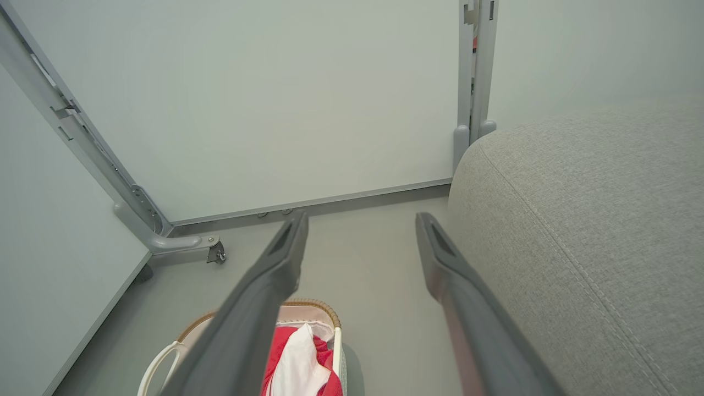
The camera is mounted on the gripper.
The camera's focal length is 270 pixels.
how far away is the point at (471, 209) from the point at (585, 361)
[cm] Approx. 22.9 centimeters.
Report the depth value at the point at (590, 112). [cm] Approx. 38.9 centimeters.
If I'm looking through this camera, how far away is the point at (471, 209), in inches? Approx. 15.9 inches.
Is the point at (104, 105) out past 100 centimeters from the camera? Nope.
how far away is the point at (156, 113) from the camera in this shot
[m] Approx. 0.689 meters.
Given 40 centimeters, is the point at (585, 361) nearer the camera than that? Yep.
